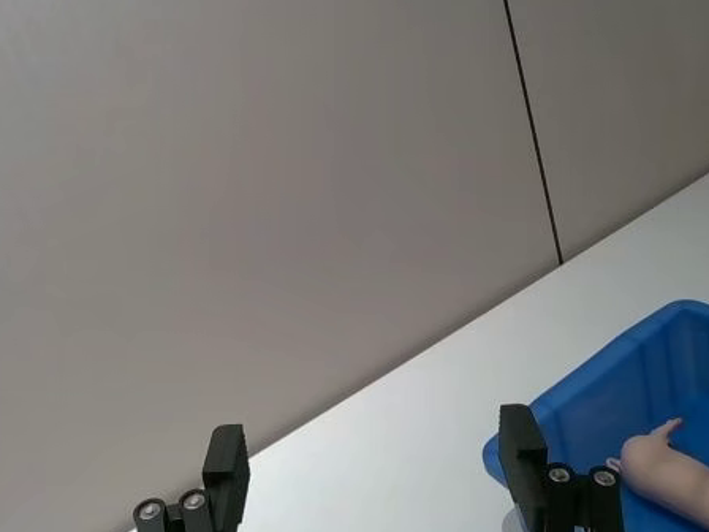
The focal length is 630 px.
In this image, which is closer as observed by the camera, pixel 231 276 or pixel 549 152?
pixel 231 276

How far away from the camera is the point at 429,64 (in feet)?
1.581

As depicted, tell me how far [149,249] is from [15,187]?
91 mm

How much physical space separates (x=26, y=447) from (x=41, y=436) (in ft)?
0.038

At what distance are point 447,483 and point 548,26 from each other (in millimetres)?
378

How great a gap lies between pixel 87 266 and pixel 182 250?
0.063 metres

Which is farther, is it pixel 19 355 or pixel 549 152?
pixel 549 152

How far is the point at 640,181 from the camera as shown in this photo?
0.622m

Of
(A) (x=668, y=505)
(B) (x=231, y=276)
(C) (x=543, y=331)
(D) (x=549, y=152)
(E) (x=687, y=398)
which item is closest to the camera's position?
(A) (x=668, y=505)

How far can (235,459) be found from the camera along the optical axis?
0.546ft

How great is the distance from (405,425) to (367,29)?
296 millimetres

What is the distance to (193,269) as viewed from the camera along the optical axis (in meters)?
0.445

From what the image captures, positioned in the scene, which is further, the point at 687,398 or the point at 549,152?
the point at 549,152

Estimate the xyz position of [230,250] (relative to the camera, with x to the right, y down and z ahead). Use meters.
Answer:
(-0.090, -0.011, 0.453)

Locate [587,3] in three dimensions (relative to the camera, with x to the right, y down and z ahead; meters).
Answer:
(0.205, -0.230, 0.533)

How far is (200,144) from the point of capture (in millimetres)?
422

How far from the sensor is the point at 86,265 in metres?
0.410

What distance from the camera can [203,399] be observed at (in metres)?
0.476

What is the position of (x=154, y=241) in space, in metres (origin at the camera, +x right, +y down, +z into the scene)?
(-0.137, -0.017, 0.426)

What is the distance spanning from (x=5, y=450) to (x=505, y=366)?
363mm

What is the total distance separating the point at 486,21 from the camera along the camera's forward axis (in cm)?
49.3

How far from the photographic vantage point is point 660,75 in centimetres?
59.3

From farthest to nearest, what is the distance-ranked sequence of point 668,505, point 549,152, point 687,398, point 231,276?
1. point 549,152
2. point 231,276
3. point 687,398
4. point 668,505
